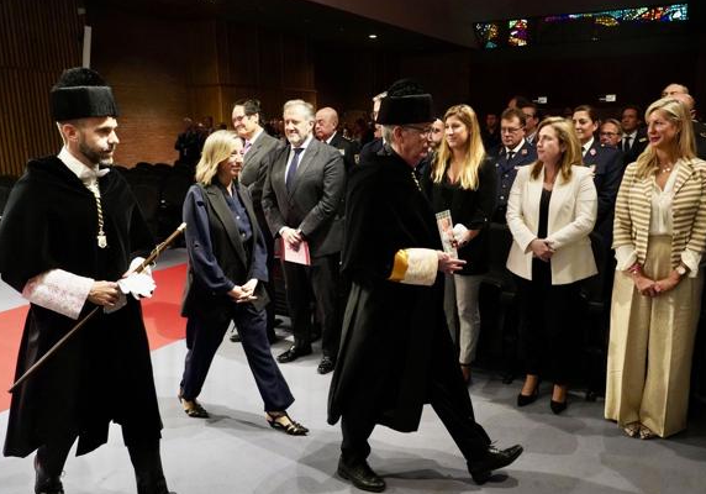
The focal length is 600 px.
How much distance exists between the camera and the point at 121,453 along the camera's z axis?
10.3 ft

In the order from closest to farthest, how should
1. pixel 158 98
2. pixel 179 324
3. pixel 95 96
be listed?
pixel 95 96 < pixel 179 324 < pixel 158 98

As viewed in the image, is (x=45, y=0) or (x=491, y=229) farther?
(x=45, y=0)

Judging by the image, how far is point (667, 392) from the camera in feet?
10.2

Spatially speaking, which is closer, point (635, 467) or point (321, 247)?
point (635, 467)

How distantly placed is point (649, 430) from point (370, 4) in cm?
1174

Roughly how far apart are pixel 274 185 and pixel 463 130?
56.1 inches

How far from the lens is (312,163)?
415 centimetres

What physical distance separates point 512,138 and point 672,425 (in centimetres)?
246

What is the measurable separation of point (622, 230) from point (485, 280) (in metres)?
1.09

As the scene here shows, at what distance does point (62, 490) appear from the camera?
8.88 ft

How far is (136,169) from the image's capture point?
9.21 metres

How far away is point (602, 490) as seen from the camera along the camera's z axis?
8.80 feet

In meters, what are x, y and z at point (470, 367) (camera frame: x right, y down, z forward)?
(0.83, 0.85, 4.19)

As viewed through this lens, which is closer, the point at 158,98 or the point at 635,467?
the point at 635,467

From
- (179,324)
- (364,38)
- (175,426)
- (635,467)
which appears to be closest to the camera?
(635,467)

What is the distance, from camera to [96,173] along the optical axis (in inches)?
92.2

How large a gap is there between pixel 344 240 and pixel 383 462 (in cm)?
121

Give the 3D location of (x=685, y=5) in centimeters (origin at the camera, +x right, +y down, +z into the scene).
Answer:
(802, -582, 1426)

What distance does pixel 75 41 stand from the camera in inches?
439

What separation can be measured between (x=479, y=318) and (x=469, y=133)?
121cm

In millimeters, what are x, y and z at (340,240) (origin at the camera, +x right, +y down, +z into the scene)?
(-91, -47, 4209)

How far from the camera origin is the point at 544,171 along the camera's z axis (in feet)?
11.6
